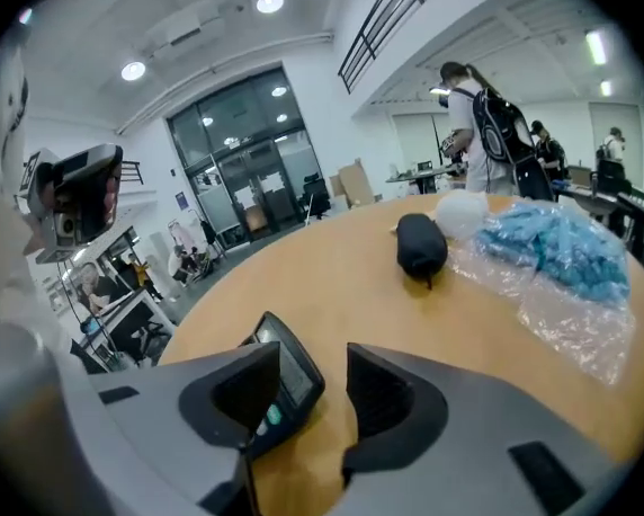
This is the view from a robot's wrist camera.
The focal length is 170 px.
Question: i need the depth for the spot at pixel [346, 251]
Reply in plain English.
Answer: Roughly 0.36 meters.

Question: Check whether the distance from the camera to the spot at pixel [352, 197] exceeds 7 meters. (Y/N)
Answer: N

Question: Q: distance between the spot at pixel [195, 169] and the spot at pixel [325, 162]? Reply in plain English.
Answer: Around 3.42 meters, point to point.

